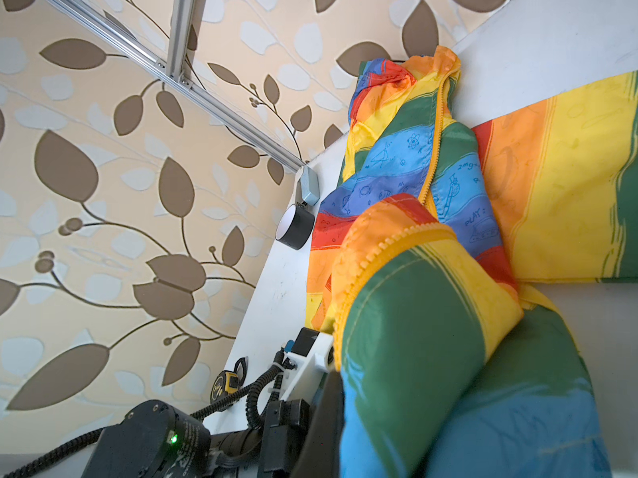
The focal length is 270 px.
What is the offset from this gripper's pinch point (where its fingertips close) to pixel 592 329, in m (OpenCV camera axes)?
(0.163, 0.005, 0.058)

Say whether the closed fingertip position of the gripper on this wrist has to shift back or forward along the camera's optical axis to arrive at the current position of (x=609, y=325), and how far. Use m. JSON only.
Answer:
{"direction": "forward", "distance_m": 0.052}

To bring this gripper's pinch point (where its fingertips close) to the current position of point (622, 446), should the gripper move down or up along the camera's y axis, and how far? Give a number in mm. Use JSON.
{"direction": "down", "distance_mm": 54}

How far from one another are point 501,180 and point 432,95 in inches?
5.97

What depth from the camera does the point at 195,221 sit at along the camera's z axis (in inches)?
30.07

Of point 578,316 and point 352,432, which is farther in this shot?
point 578,316

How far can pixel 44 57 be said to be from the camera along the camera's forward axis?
655 mm

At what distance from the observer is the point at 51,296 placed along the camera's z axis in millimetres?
607

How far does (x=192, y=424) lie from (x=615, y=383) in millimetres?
297

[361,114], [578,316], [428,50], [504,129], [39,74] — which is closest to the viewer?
[578,316]

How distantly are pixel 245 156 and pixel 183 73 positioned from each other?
0.25 m

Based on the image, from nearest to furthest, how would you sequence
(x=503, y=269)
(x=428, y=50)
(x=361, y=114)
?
(x=503, y=269) → (x=361, y=114) → (x=428, y=50)

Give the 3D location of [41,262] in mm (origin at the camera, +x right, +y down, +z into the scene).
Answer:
(-558, 43, 607)

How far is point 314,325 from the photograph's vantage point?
335 mm

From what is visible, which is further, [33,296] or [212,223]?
[212,223]

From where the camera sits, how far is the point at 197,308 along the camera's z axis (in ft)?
2.42

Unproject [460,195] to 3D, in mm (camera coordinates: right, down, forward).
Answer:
(143, -41, 254)

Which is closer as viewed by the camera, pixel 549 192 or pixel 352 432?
pixel 352 432

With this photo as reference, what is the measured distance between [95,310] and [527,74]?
86.0 centimetres

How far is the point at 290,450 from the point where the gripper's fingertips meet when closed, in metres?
0.17

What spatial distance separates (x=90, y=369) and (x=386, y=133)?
2.422ft

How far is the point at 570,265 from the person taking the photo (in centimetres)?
16.8

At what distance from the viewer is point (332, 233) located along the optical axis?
14.70 inches

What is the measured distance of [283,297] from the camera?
0.57 meters

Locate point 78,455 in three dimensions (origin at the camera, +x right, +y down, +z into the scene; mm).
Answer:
(-178, 152, 225)

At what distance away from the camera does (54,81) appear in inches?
25.88

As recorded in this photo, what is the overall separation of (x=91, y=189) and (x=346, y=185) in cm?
61.1
